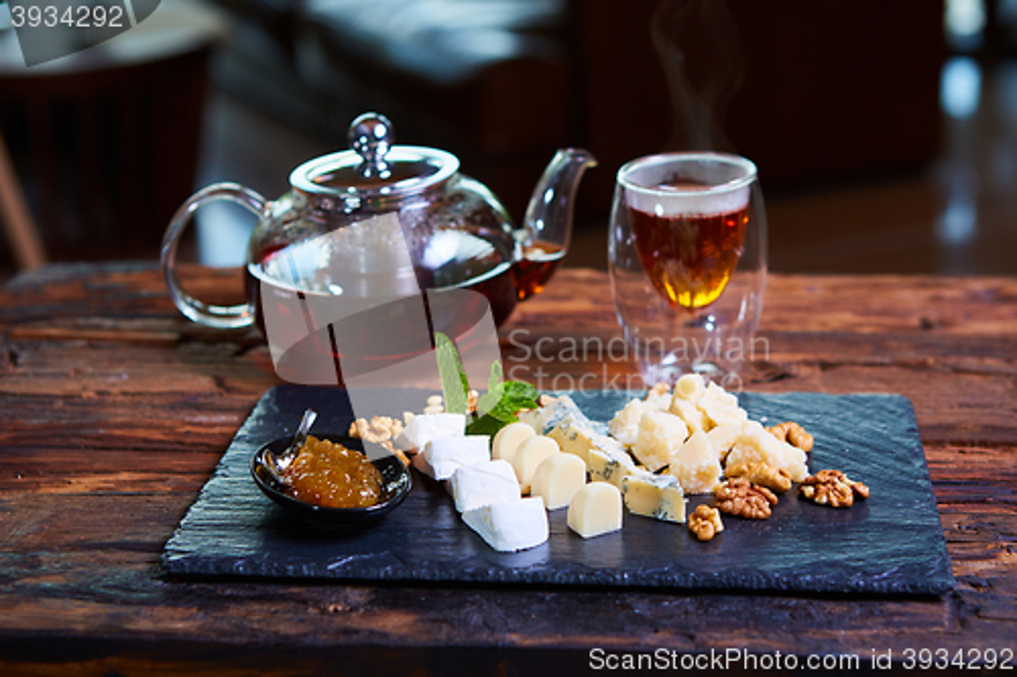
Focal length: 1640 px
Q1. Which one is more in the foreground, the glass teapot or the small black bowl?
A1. small black bowl

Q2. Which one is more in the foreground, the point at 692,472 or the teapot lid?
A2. point at 692,472

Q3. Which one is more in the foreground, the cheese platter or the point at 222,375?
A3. cheese platter

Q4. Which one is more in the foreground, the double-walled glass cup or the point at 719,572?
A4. point at 719,572

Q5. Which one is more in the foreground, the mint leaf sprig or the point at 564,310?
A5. mint leaf sprig

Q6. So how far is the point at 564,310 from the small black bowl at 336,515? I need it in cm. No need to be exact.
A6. 30

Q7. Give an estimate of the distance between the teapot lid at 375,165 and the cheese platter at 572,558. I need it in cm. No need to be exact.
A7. 26

